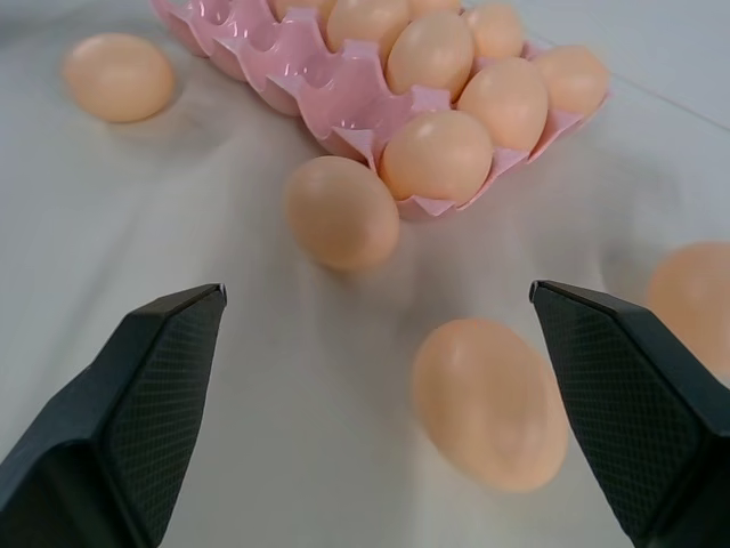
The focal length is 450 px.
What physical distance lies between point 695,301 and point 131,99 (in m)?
0.244

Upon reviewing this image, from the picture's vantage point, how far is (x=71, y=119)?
0.228 metres

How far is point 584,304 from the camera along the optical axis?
8.3cm

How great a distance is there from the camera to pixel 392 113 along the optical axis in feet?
0.666

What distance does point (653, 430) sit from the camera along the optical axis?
0.064m

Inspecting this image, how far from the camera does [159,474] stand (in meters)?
0.070

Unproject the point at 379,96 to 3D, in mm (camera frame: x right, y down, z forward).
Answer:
(9, -83, 211)

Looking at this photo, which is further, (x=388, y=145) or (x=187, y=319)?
(x=388, y=145)

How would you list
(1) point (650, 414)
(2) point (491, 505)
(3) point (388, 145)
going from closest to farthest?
(1) point (650, 414)
(2) point (491, 505)
(3) point (388, 145)

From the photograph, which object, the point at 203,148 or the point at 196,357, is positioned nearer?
the point at 196,357

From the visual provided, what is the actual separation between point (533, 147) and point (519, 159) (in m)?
0.014

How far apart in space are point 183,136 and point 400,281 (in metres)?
0.131

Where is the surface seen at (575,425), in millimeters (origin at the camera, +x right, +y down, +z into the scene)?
(42, 30, 87)

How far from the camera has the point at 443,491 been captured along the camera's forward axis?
132mm

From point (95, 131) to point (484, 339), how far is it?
0.212m

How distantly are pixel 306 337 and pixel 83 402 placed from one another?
0.099 meters

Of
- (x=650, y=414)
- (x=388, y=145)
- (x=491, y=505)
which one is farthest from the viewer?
(x=388, y=145)

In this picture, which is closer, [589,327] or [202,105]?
[589,327]

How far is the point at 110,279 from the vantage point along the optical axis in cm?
16.4

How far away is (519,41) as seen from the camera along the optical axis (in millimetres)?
224

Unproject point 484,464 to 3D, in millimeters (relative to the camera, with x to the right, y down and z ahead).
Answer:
(33, 50, 118)

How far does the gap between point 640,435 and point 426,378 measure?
0.069 metres

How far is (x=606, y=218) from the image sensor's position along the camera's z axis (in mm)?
200
